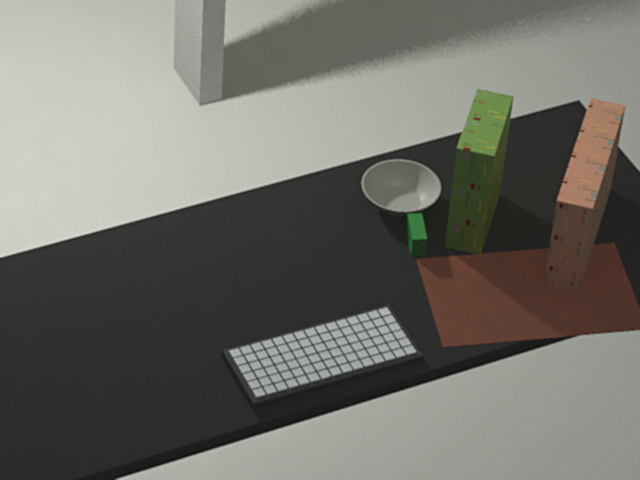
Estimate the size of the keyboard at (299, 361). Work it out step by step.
Real span: about 29.9 cm
Endpoints: (236, 379), (407, 332)
Span in pixels = sqrt((407 - 236)^2 + (379 - 332)^2) = 177 px
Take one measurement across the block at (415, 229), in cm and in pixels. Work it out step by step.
Real span: about 7.4 cm
Endpoints: (412, 214), (420, 255)
Span in pixels = sqrt((420 - 412)^2 + (255 - 214)^2) = 42 px
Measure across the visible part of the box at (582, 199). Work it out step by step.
Real span: about 33.7 cm
Endpoints: (555, 287), (612, 103)
Span in pixels = sqrt((612 - 555)^2 + (287 - 103)^2) = 193 px
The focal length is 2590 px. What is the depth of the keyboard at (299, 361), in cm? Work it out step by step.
Depth = focal length * real span / span in pixels = 2590 * 29.9 / 177 = 437.5 cm
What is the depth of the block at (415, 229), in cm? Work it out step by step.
Depth = focal length * real span / span in pixels = 2590 * 7.4 / 42 = 456.3 cm
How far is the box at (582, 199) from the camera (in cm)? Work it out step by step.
Depth = focal length * real span / span in pixels = 2590 * 33.7 / 193 = 452.2 cm
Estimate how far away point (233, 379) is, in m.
4.148
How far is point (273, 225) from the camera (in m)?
4.426
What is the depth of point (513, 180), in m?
4.551
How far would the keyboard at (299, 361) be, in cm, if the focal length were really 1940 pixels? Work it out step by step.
Depth = focal length * real span / span in pixels = 1940 * 29.9 / 177 = 327.7 cm
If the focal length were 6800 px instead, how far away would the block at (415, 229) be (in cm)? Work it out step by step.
Depth = focal length * real span / span in pixels = 6800 * 7.4 / 42 = 1198.1 cm
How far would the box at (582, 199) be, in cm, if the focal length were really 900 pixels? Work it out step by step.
Depth = focal length * real span / span in pixels = 900 * 33.7 / 193 = 157.2 cm
